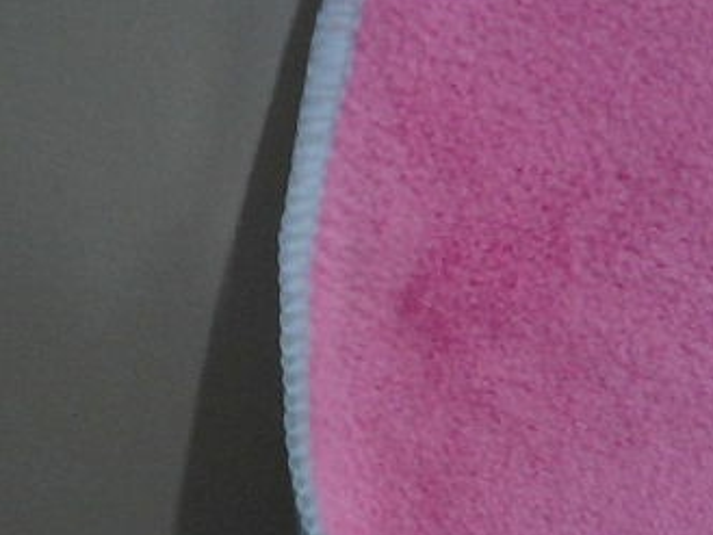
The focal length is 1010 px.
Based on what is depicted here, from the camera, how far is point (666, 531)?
0.615 feet

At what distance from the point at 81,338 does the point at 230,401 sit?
26 mm

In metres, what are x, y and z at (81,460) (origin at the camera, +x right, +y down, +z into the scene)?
(-0.044, 0.031, 0.157)

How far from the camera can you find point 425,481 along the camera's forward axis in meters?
0.169

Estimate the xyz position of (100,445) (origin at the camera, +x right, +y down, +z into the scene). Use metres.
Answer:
(-0.041, 0.028, 0.158)

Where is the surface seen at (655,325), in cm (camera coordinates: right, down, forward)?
(5.4, 1.1, 18.4)

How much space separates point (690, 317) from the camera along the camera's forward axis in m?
0.187

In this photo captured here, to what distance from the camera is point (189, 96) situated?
0.159m

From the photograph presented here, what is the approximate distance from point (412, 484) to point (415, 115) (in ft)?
0.202

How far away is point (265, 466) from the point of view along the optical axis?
0.546ft

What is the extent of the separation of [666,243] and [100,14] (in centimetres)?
10.5

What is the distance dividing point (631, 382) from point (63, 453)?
0.100 metres

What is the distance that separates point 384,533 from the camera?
16.8cm

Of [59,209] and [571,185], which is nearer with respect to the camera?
[59,209]

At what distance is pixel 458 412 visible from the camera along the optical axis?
17.1cm

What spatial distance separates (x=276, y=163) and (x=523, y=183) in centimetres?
4.3

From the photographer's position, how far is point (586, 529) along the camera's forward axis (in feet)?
0.593

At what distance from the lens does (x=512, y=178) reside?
0.567 feet

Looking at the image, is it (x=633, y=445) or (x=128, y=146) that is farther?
(x=633, y=445)

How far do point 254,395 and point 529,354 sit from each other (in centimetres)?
4.8
